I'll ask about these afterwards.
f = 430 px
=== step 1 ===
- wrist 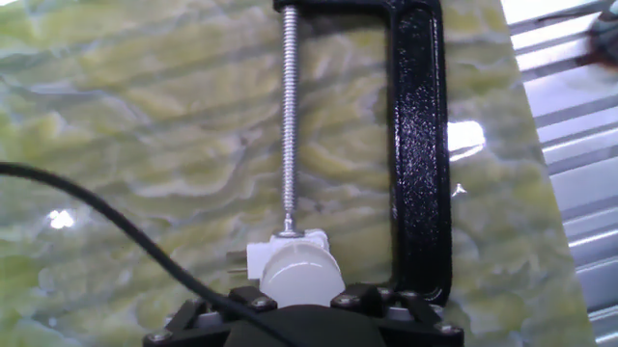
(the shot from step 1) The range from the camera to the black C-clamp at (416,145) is 34.3 cm.
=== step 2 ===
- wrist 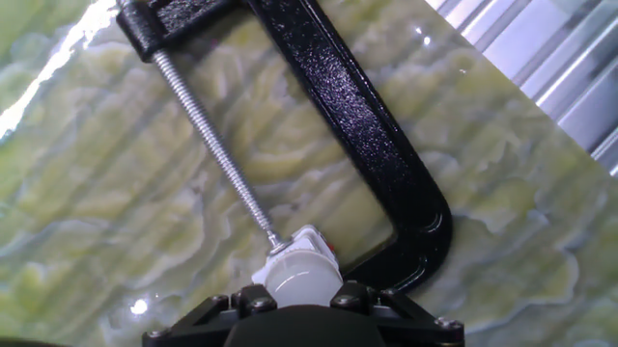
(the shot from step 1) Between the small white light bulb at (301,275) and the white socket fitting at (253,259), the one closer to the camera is the small white light bulb.
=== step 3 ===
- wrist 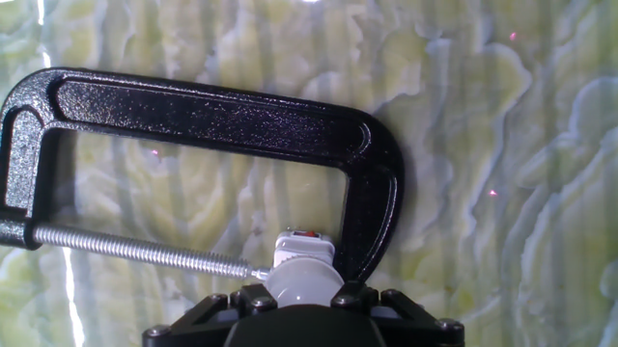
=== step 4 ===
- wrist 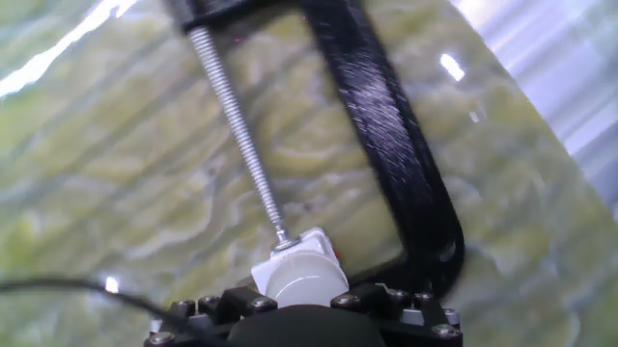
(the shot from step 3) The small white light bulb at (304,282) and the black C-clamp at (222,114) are 15.3 cm apart.
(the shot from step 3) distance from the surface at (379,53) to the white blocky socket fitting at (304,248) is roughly 14.9 cm
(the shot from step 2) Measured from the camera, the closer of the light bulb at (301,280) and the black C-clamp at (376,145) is the light bulb.
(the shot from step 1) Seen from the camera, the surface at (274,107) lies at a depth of 35.6 cm.
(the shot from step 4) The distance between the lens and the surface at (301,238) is 32.6 cm.
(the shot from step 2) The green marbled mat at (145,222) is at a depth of 35.9 cm.
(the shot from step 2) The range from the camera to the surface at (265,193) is 35.3 cm.
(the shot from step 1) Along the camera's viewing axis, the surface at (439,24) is 34.7 cm out.
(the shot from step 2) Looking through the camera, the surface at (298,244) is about 31.8 cm away.
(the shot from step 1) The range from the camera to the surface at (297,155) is 35.5 cm.
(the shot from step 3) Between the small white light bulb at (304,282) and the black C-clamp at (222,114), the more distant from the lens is the black C-clamp.
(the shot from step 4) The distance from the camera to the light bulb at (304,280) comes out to 20.7 cm.
